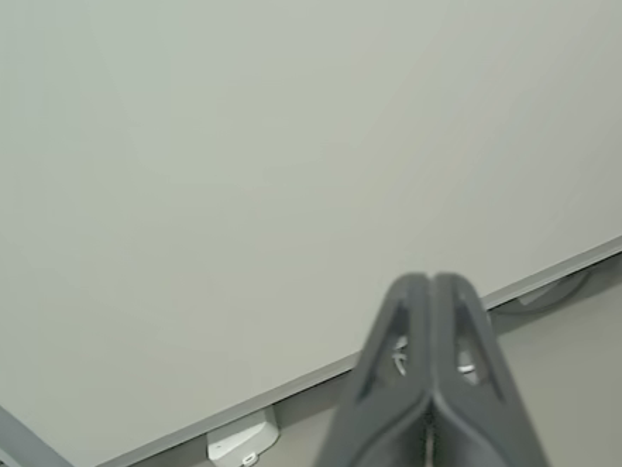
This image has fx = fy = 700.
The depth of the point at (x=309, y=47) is 675 millimetres.
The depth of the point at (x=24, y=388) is 941 millimetres.
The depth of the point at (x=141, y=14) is 679 millimetres.
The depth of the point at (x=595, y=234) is 743 millimetres.
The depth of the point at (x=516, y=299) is 883 millimetres.
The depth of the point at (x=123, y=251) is 817 millimetres.
